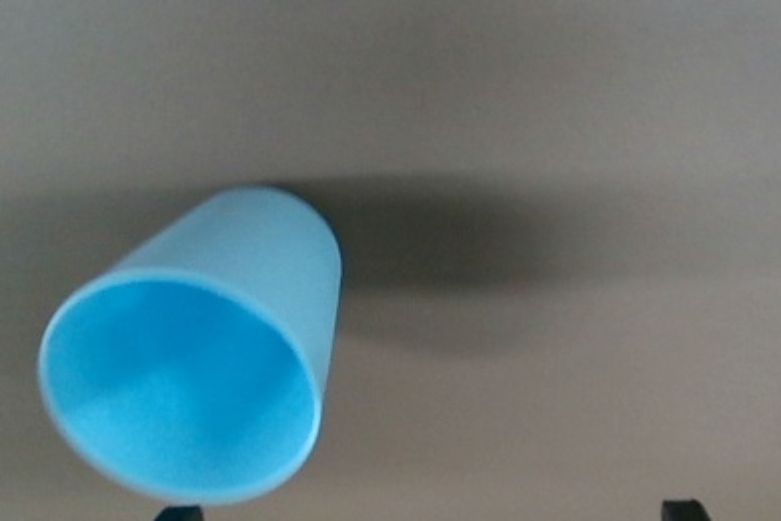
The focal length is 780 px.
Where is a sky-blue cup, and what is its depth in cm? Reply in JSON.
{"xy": [183, 367], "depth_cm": 25.3}
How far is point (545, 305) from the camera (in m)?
0.287
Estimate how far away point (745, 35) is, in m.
0.243
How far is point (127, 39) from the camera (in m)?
0.248
